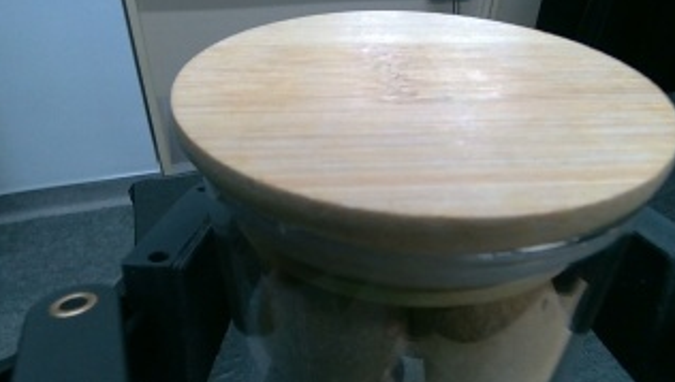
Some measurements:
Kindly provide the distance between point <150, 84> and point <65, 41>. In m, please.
0.26 m
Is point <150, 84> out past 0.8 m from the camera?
Yes
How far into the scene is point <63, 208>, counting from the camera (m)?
1.55 m
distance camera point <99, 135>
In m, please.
1.46 m
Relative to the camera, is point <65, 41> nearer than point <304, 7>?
Yes
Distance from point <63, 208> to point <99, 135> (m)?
0.29 m
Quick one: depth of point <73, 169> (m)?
1.50 m
